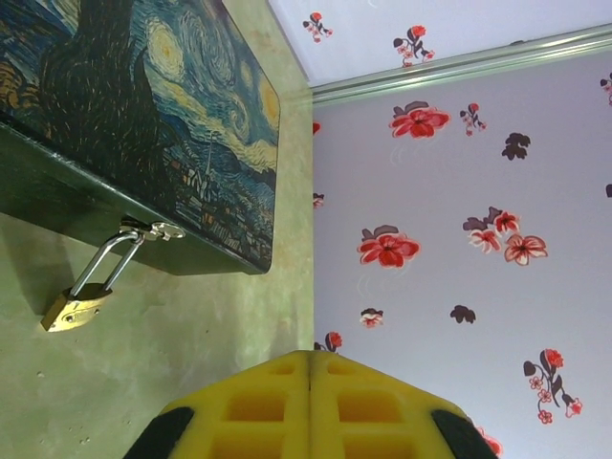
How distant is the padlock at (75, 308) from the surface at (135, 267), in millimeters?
76 mm
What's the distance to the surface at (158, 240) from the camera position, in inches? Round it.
9 in
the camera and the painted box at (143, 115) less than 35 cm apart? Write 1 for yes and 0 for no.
1
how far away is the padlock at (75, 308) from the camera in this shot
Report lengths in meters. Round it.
0.21 m
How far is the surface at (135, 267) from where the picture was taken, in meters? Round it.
0.28 m
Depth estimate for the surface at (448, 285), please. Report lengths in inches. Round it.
27 in
